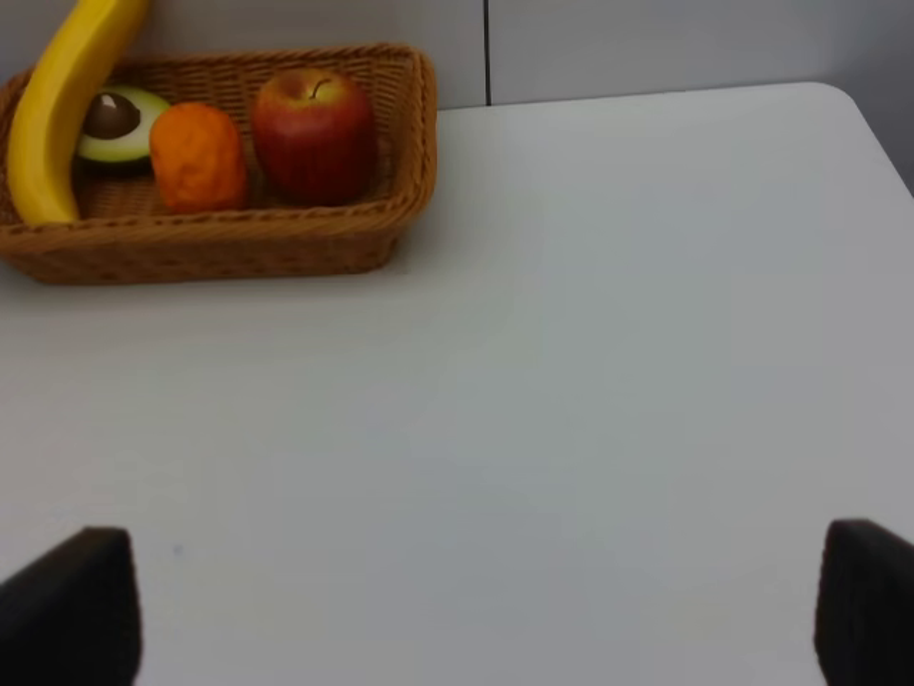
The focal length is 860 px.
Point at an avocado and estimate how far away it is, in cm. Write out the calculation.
Location: (122, 115)
Endpoints: (108, 172), (135, 88)
Apparent size = √((135 − 108)² + (172 − 88)²) = 88 px
Physical size ≈ 6.3 cm
Depth = focal length × physical size ÷ apparent size = 860 × 6.3 ÷ 88 = 61.6 cm
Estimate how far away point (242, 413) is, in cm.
47.9
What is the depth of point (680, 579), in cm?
39.6
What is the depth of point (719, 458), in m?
0.440
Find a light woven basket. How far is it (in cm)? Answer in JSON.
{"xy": [124, 242], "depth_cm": 49.4}
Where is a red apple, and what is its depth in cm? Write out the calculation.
Location: (312, 117)
Endpoints: (253, 137), (376, 137)
Apparent size = 376 − 253 = 123 px
Physical size ≈ 7.8 cm
Depth = focal length × physical size ÷ apparent size = 860 × 7.8 ÷ 123 = 54.5 cm
